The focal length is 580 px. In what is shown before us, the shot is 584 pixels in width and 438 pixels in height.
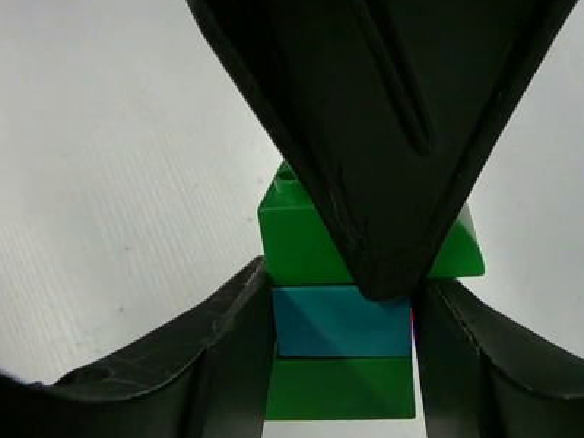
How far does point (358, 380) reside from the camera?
138 millimetres

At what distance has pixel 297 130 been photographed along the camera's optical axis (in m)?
0.10

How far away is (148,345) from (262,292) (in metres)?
0.04

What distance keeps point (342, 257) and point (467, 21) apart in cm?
5.9

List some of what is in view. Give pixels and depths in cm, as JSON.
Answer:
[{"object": "teal brick", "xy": [340, 323], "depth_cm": 13.2}]

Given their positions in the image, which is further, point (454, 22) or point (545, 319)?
point (545, 319)

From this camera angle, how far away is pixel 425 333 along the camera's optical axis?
130 millimetres

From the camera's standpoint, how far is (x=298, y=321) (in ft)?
0.44

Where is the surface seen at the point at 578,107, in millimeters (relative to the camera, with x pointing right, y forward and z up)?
(198, 378, 77)

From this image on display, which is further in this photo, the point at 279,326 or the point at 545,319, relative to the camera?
the point at 545,319

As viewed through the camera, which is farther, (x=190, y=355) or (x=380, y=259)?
(x=380, y=259)

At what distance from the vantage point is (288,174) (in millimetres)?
136

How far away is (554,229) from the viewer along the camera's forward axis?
1.151ft

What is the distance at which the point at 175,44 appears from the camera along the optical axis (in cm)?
38.9

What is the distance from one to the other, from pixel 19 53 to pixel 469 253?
0.36 m

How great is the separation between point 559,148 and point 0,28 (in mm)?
382

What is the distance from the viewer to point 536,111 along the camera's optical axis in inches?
14.82

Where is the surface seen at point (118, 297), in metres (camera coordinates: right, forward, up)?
(-0.097, 0.338, -0.044)
